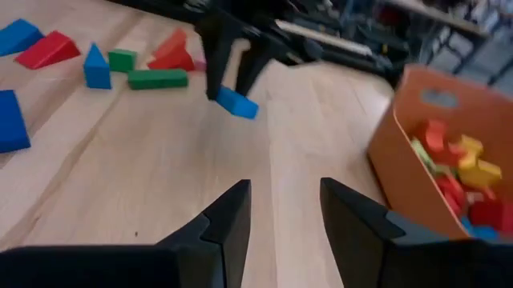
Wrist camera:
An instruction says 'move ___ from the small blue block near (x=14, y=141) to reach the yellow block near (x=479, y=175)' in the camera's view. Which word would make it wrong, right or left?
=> left
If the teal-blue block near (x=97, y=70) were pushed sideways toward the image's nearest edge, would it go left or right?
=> left
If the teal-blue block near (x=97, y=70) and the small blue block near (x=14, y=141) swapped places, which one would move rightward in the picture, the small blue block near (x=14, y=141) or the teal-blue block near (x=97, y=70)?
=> the small blue block
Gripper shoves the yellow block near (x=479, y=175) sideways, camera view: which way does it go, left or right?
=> right
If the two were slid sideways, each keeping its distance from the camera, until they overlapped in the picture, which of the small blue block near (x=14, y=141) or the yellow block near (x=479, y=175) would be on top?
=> the small blue block
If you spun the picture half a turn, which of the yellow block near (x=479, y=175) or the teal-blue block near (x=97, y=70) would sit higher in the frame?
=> the yellow block
